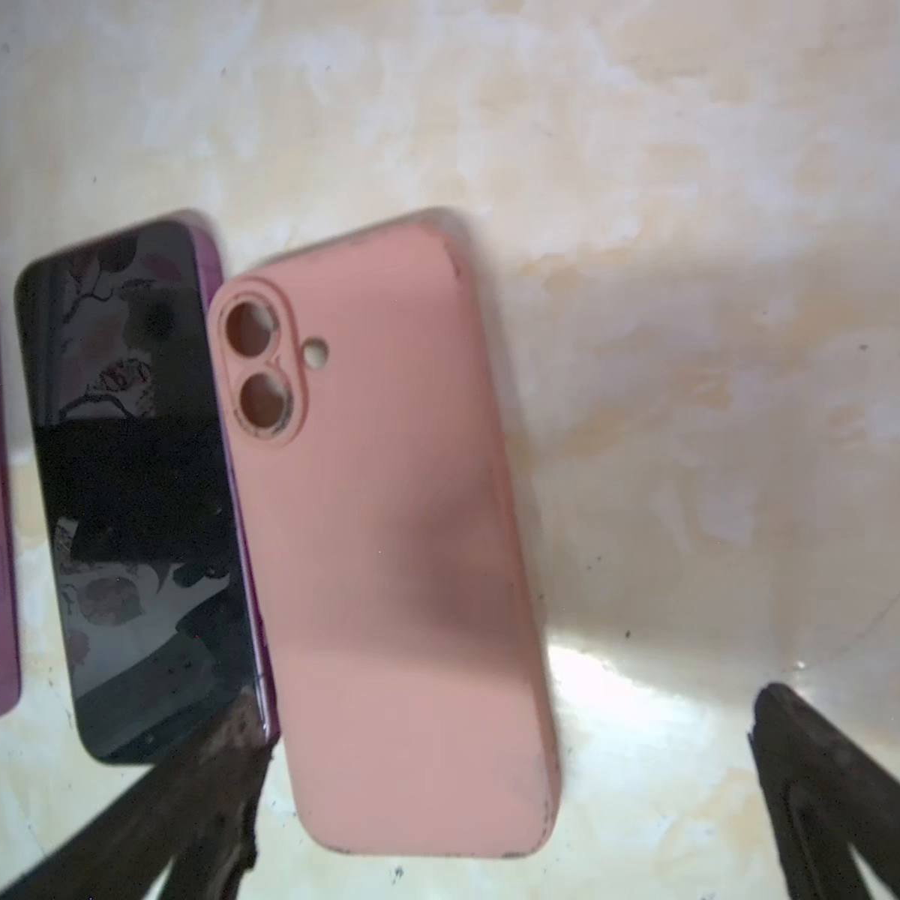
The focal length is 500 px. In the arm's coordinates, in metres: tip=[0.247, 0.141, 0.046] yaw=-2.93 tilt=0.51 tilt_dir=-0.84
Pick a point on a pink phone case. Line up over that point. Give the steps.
Pink phone case: at (371, 473)
Spot straight below the gripper: (533, 648)
Offset right in the image ≈ -0.042 m
Offset up in the image ≈ 0.039 m
Image right, in the arm's axes = (cos(yaw), sin(yaw)) = (cos(-2.93), sin(-2.93)) = (-0.978, -0.210)
Image up, in the arm's axes = (-sin(yaw), cos(yaw)) = (0.210, -0.978)
Move = offset right · image right + offset up · image up = -0.042 · (-0.978, -0.210) + 0.039 · (0.210, -0.978) = (0.049, -0.029) m
Goal = tip + move = (0.247, 0.141) + (0.049, -0.029) = (0.296, 0.112) m
Distance to move = √(0.049² + (-0.029)²) = 0.057 m
Lined up already (within 0.02 m)? 0.057 ≥ 0.02, so no
